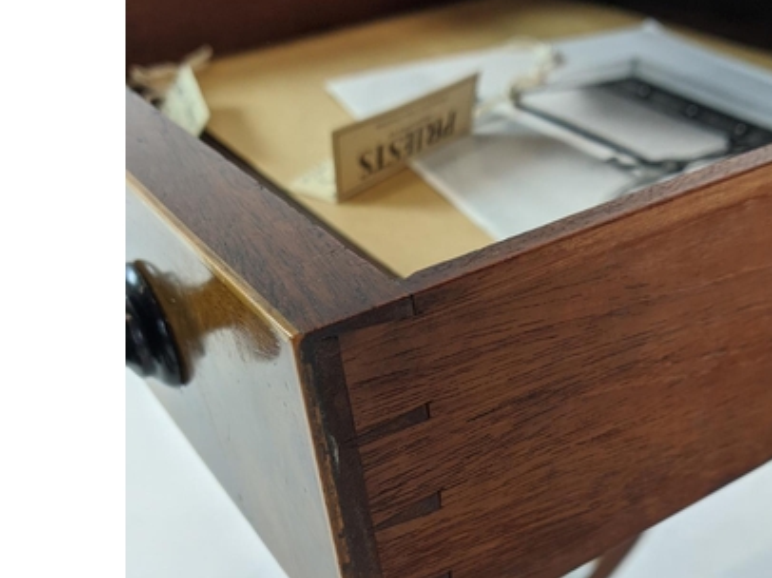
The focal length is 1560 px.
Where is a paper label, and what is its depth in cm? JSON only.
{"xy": [400, 135], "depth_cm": 66.7}
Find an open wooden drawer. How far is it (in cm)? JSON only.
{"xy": [493, 337], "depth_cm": 50.5}
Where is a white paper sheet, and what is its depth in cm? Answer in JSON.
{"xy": [559, 158], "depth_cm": 68.7}
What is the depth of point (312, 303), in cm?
48.1
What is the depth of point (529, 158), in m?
0.688
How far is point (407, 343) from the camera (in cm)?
48.9
